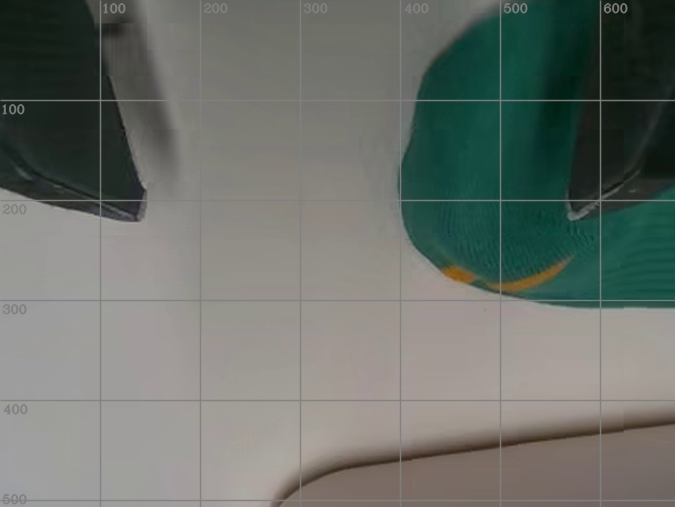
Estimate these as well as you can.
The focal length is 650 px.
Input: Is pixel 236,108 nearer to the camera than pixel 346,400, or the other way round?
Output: Pixel 236,108
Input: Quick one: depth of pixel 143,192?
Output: Roughly 0.104 meters
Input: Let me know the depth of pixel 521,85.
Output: Roughly 0.111 meters
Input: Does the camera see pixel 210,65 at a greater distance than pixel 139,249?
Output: No
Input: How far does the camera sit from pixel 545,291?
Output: Roughly 0.131 meters
